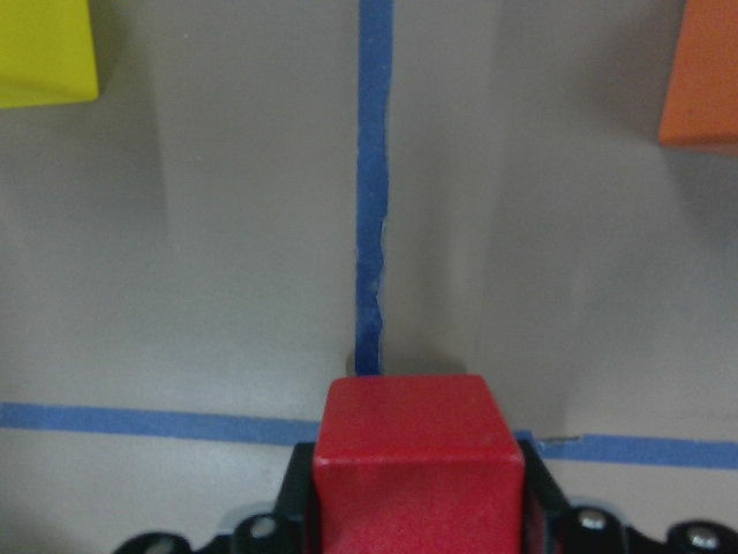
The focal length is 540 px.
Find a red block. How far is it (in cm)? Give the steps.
Position in the image: (419, 470)
Edges: (314, 464), (522, 464)
Span in the image = 522 - 314 = 208 px
Real span ≈ 4.9 cm
Depth = focal length * real span / span in the image = 540 * 4.9 / 208 = 12.7 cm
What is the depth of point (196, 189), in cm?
17.1
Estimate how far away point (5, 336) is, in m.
0.188
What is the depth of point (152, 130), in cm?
16.8
